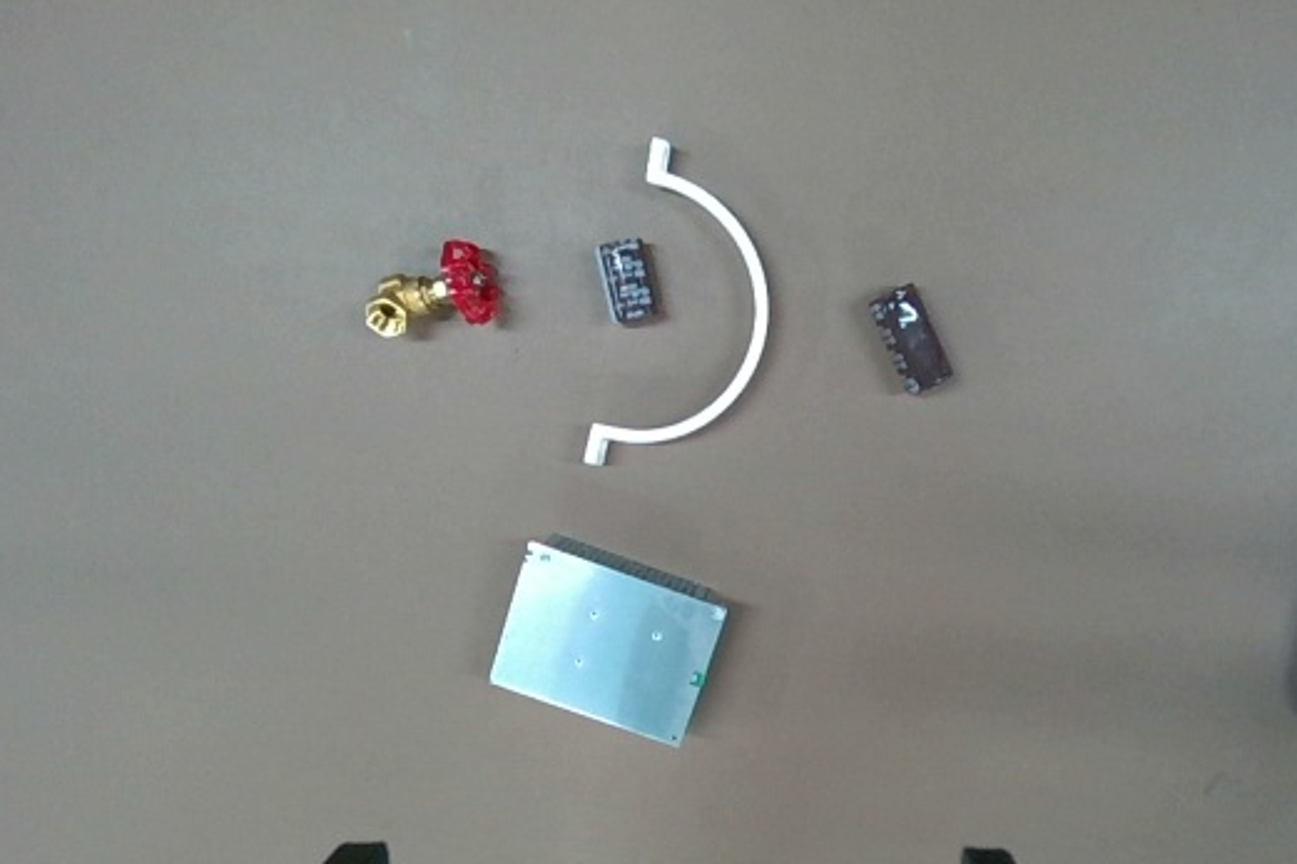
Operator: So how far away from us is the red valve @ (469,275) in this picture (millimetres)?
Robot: About 563 mm from the camera.
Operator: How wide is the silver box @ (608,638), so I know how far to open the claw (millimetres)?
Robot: 130 mm or so.
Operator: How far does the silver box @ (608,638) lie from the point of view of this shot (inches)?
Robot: 24.0 in, roughly.
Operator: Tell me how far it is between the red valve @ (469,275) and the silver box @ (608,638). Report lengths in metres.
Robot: Estimated: 0.235 m.
